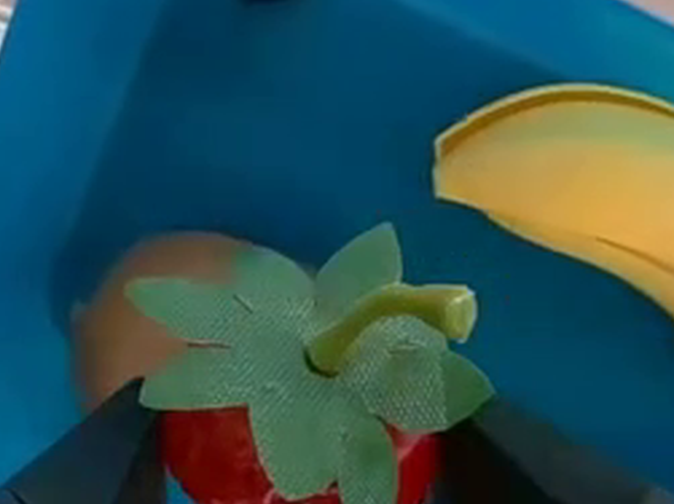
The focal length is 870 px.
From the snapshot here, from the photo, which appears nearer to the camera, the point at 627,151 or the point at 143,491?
the point at 143,491

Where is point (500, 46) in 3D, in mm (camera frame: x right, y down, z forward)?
(34, -44, 192)

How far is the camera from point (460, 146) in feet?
0.592

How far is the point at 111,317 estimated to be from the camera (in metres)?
0.163

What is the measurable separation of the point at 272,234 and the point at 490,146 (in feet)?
0.180

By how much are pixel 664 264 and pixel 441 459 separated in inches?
3.72

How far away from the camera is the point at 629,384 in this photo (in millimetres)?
214

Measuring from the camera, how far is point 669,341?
21.1 cm

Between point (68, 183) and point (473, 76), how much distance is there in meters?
0.092

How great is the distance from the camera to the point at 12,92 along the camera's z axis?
0.135 m

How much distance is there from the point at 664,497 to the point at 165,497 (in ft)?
0.159

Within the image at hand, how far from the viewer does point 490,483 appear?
86 millimetres

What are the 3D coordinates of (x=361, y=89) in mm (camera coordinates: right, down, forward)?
(5, -36, 194)

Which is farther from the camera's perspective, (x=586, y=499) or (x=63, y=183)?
(x=63, y=183)

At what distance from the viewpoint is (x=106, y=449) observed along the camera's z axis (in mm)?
81

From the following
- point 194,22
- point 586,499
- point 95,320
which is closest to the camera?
point 586,499

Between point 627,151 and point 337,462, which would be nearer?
point 337,462

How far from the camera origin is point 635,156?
0.167m

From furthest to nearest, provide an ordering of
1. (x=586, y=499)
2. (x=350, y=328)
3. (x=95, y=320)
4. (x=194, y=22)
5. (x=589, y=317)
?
(x=589, y=317), (x=194, y=22), (x=95, y=320), (x=350, y=328), (x=586, y=499)

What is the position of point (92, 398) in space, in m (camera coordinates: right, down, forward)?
(-0.047, 0.028, 0.163)

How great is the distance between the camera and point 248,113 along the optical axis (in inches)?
7.67

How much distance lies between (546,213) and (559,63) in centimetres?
3.8

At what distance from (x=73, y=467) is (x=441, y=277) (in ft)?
0.457
